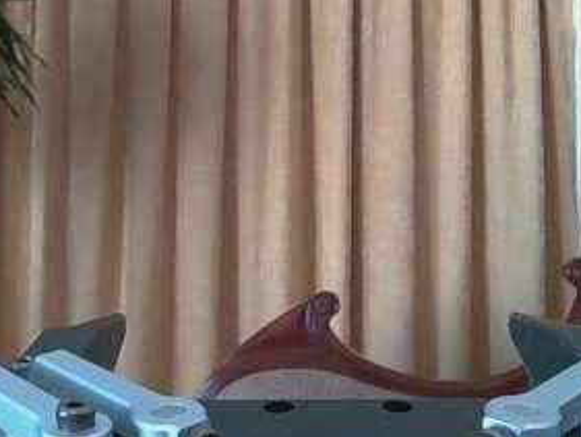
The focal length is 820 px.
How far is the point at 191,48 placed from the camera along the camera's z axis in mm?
2328

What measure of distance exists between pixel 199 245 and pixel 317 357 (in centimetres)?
68.0

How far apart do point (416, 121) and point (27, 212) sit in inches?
45.02

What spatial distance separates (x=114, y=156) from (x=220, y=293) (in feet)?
1.627

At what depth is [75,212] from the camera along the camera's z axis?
7.701ft

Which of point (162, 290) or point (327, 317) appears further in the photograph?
point (162, 290)

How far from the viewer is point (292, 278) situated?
7.619ft

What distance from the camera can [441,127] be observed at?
229.1cm

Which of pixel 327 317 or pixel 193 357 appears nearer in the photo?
pixel 327 317

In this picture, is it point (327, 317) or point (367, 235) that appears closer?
point (327, 317)

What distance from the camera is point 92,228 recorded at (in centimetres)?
235.0

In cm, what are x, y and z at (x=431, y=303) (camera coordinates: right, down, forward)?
(38.9, 23.2, 230.5)

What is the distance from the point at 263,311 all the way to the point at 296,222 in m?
0.266

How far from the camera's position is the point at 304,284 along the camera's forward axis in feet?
7.615

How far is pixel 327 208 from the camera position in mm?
2316

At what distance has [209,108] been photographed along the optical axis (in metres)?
2.333

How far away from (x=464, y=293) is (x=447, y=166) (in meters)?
0.353

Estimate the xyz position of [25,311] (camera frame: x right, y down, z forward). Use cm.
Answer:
(-75.9, 26.3, 234.8)

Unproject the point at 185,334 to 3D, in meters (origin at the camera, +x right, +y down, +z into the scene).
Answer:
(-0.302, 0.325, 2.350)

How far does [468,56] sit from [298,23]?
0.491 m

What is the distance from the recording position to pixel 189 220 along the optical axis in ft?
7.690
